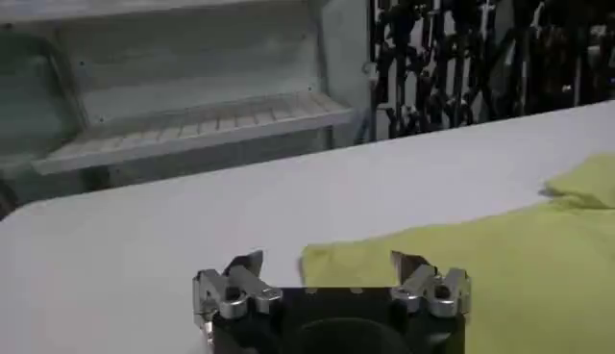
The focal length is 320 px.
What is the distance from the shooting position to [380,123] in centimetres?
125.6

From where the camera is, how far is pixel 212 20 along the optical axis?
112.1 centimetres

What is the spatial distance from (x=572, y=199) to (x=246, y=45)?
43.91 inches

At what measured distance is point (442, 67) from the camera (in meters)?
1.153

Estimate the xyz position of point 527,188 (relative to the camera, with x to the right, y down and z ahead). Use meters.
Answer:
(0.254, 0.008, 0.365)

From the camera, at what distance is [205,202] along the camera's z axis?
1.337 ft

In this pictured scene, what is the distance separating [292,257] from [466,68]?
135.1cm

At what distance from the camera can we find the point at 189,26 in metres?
1.111

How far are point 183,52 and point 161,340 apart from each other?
1.132 m

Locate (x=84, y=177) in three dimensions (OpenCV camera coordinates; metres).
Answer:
(-0.829, -0.013, 1.162)

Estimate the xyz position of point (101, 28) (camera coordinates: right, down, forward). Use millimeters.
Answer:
(-694, -511, 1053)

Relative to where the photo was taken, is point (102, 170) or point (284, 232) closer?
point (284, 232)

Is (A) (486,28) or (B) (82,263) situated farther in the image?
(A) (486,28)

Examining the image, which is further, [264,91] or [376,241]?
[264,91]

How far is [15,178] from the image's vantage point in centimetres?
78.4

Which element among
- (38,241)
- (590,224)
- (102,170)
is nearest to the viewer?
(590,224)

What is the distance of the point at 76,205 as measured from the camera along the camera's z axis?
1.426 ft

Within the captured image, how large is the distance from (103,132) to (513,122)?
3.802ft

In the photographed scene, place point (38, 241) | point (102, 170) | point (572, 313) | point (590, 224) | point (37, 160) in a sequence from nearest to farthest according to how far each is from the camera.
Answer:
1. point (572, 313)
2. point (590, 224)
3. point (38, 241)
4. point (37, 160)
5. point (102, 170)

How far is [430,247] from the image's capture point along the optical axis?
0.286 m

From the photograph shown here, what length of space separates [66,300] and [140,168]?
1069 millimetres

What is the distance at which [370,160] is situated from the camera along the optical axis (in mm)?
478

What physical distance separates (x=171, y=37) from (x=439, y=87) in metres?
0.992
